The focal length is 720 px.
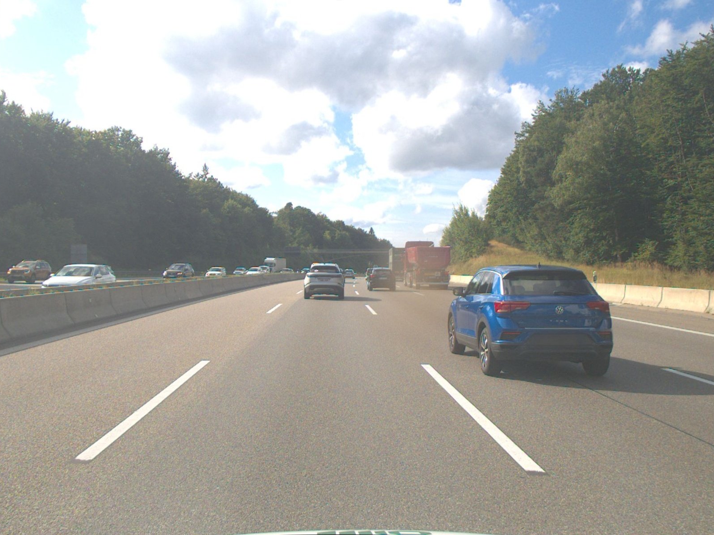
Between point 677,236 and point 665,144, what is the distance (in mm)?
10168

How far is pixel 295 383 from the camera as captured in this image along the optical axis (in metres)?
9.47

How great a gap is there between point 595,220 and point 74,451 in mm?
77757

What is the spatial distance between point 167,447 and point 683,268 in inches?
2452

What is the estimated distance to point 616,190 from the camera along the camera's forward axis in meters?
77.5

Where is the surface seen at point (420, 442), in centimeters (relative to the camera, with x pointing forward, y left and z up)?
(633, -56, -146)

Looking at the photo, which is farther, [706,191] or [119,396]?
[706,191]

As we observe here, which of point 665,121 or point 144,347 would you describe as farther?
point 665,121

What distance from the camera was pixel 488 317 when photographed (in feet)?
34.5

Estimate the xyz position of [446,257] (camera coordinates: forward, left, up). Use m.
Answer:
(51.67, -6.35, 0.72)

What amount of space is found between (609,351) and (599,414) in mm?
1130

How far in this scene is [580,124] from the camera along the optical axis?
256ft

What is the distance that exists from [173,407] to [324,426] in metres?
1.93

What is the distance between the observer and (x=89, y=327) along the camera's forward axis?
17.6 m

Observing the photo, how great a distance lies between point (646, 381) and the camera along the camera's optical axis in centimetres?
919

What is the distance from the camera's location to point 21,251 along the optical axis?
238 ft

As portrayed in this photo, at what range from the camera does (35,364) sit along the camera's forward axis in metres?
11.0

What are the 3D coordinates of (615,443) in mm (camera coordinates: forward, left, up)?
(6476, -2289, -1488)

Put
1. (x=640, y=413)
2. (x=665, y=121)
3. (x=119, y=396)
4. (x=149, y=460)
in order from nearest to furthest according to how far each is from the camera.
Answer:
(x=149, y=460)
(x=640, y=413)
(x=119, y=396)
(x=665, y=121)

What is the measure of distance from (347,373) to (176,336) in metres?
6.12

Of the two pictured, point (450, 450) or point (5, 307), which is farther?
point (5, 307)

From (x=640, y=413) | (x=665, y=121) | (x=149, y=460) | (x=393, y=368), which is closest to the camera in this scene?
(x=149, y=460)

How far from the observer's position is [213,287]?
3837 cm
